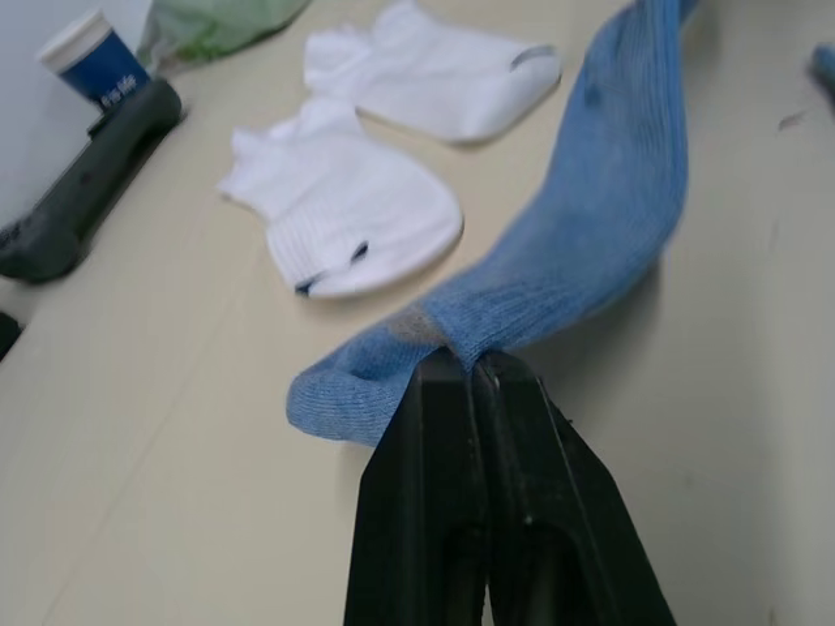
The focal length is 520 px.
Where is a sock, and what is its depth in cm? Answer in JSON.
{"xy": [358, 215], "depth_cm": 25.7}
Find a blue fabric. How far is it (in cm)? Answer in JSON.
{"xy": [529, 292], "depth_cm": 10.4}
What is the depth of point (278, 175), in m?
0.333
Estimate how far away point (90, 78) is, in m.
0.507
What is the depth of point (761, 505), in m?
0.112
